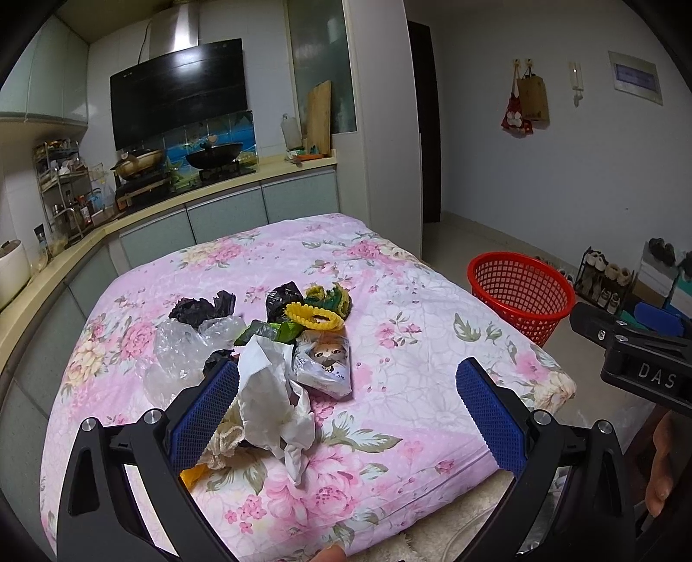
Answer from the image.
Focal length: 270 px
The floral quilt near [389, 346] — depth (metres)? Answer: 0.274
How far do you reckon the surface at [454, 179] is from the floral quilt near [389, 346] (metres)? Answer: 2.460
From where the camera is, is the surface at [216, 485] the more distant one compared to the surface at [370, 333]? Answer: No
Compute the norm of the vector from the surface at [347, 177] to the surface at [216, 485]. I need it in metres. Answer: 1.243
